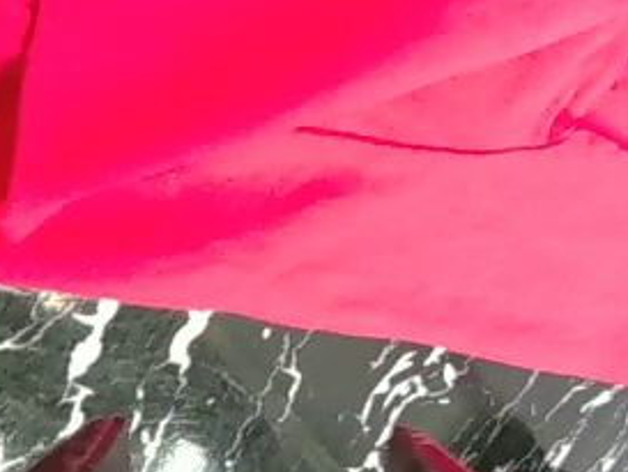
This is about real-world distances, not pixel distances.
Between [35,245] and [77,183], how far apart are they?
3.5 centimetres

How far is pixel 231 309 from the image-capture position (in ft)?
0.874

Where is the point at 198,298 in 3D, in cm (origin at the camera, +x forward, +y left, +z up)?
(25.5, 3.3, -1.8)

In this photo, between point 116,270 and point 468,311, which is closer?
point 116,270

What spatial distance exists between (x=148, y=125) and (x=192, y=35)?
2.2 cm

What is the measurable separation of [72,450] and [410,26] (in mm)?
138

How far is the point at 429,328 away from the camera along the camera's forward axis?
33.4 centimetres

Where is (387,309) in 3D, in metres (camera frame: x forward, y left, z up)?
(0.311, -0.025, -0.026)

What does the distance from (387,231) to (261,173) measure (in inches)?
2.29

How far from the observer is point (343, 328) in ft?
0.991

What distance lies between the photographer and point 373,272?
0.296m

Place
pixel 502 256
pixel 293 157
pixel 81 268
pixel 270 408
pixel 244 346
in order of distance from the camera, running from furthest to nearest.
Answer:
pixel 502 256, pixel 270 408, pixel 244 346, pixel 293 157, pixel 81 268

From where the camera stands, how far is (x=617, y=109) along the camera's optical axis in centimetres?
33.6

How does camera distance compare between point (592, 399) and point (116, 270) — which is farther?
point (592, 399)

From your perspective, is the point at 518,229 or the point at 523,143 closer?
the point at 523,143

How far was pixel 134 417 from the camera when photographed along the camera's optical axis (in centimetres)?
28.1

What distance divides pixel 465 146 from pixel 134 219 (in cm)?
11.6

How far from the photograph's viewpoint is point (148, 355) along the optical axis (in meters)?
0.270

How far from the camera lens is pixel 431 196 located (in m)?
0.296

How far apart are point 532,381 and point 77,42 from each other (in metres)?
0.304

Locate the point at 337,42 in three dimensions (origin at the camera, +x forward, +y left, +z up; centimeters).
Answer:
(21.0, -0.5, 4.4)

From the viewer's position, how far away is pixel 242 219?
251 mm

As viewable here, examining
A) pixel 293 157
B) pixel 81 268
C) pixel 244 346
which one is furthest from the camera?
pixel 244 346
